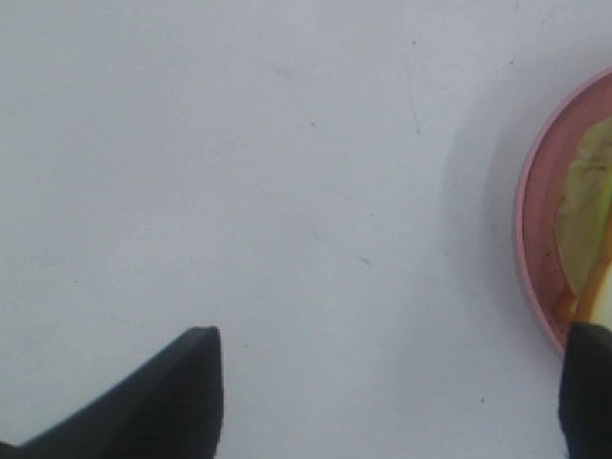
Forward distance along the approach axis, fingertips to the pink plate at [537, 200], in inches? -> 8.8 inches.
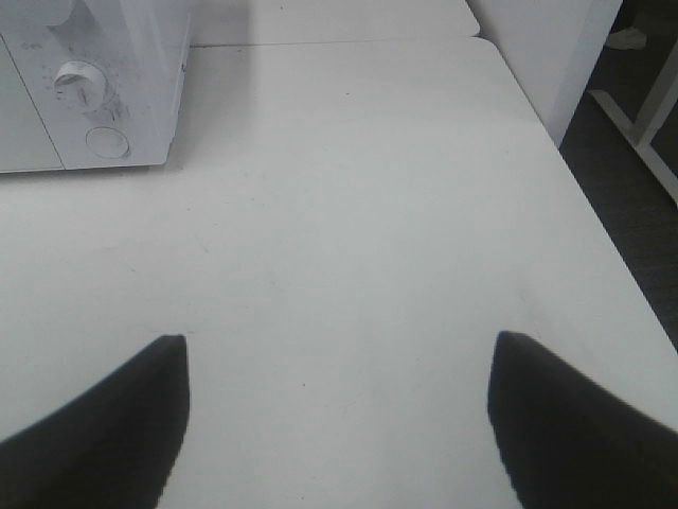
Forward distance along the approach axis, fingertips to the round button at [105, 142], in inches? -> 14.9 inches.
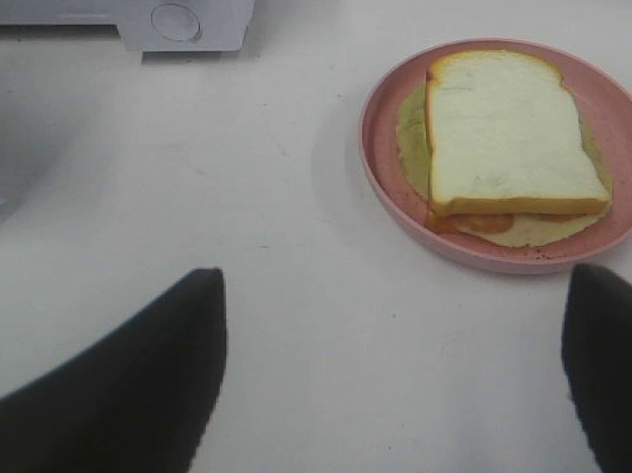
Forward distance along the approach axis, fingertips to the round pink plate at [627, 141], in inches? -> 12.7 inches.
